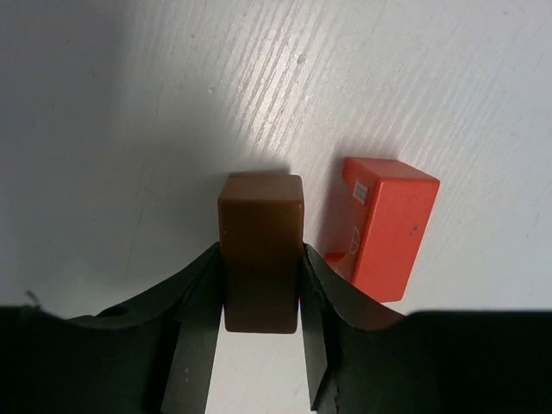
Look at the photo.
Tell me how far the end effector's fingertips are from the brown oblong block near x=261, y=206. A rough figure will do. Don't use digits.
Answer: Thirty-seven millimetres
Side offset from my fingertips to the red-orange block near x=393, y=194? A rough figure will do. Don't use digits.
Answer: Fifty-two millimetres right
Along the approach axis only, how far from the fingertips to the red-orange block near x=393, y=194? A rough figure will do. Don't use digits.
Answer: Six millimetres
